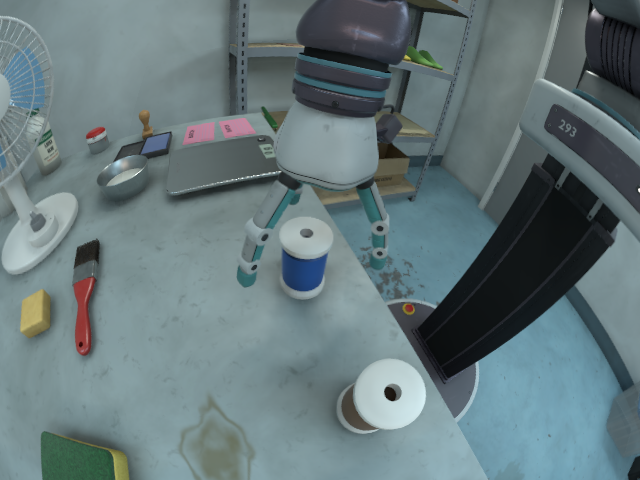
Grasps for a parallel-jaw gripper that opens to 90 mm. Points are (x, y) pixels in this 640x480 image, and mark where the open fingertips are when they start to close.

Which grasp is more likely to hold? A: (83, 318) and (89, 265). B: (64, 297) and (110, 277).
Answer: B

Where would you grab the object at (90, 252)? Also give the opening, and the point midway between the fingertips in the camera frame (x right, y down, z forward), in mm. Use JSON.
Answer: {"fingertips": [[70, 289], [102, 279]], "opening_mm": 58, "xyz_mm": [-306, 58, 233]}

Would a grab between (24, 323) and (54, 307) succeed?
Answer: Yes

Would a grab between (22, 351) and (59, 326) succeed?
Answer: No

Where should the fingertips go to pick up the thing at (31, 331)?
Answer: [[23, 337], [54, 323]]

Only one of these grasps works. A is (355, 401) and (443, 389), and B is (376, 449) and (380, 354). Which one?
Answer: B

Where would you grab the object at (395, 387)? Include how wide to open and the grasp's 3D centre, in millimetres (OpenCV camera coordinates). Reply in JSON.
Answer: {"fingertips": [[356, 361], [399, 439]], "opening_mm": 73, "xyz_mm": [43, 120, 163]}

